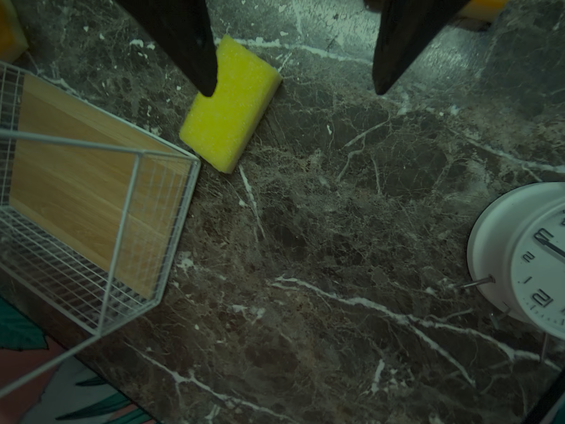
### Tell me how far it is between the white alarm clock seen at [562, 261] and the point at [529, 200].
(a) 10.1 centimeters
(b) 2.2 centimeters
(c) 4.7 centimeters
c

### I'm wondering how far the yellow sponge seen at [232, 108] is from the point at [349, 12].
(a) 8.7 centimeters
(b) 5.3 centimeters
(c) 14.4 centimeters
c

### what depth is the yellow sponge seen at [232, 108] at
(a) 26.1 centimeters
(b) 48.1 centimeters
a

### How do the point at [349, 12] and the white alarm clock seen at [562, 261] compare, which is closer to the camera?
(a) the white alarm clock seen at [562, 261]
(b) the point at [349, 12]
a

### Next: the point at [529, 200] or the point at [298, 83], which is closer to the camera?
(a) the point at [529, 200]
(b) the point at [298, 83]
a

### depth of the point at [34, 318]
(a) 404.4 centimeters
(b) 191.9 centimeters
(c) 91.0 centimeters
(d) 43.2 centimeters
d

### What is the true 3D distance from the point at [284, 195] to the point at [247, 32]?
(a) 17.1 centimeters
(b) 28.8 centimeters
a

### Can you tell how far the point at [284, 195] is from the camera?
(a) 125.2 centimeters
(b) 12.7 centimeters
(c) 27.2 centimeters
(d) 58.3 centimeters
c

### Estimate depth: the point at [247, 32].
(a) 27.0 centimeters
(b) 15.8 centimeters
a

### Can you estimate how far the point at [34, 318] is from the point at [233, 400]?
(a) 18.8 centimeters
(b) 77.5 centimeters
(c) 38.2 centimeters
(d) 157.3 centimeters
c

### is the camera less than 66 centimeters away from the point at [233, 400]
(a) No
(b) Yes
b

